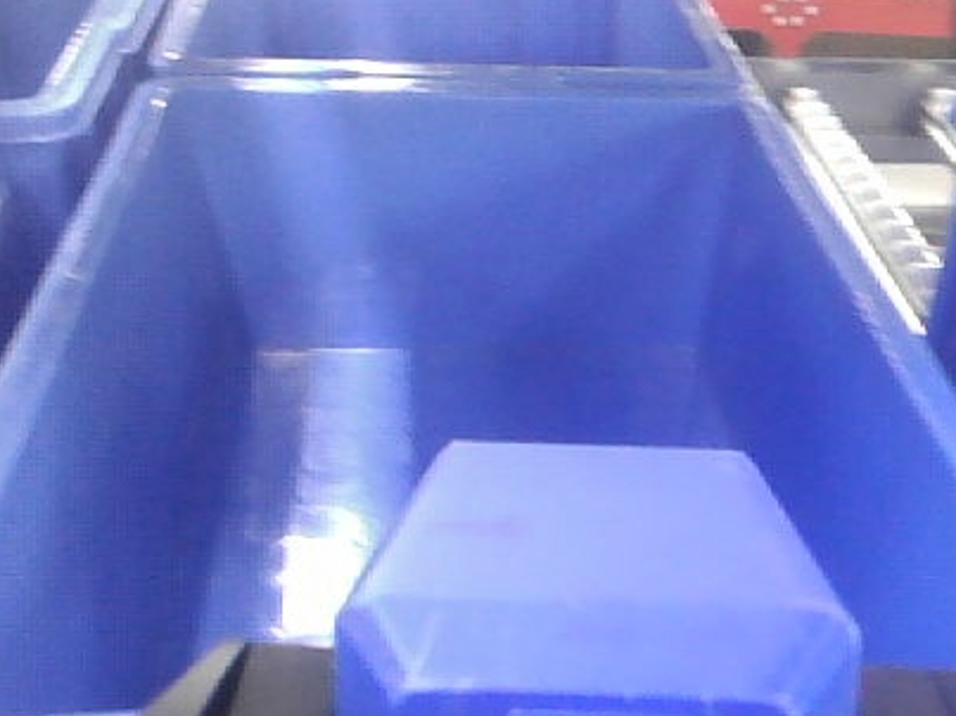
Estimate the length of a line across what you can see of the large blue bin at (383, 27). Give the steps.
Real size ~ 34.7 cm
Edges: (164, 27), (719, 27)
Size in pixels = 719 - 164 = 555 px
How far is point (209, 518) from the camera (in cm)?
60.2
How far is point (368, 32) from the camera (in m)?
1.058
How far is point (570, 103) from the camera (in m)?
0.664
